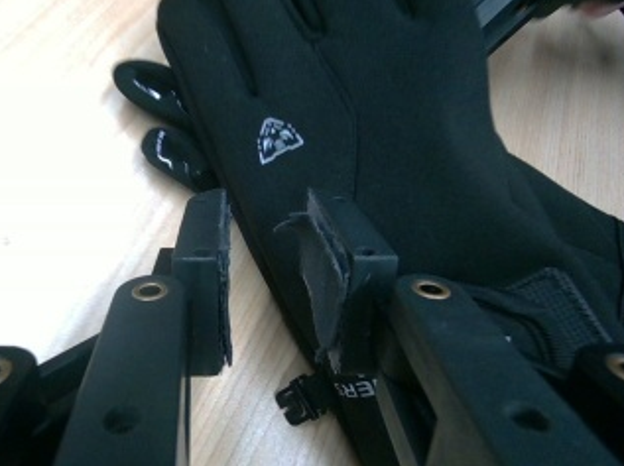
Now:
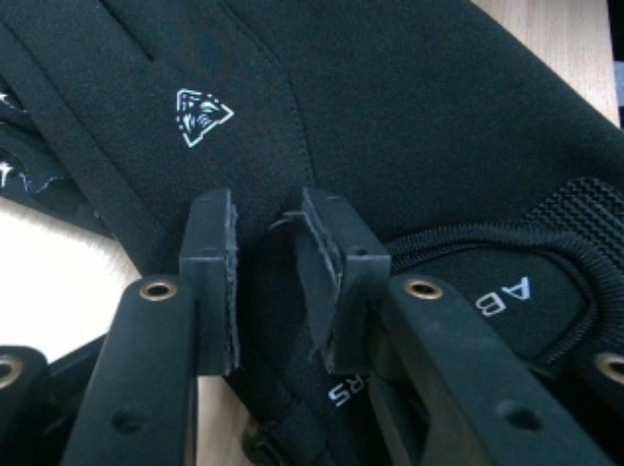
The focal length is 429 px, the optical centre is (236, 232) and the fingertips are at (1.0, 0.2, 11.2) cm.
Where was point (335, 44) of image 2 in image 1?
[404, 104]
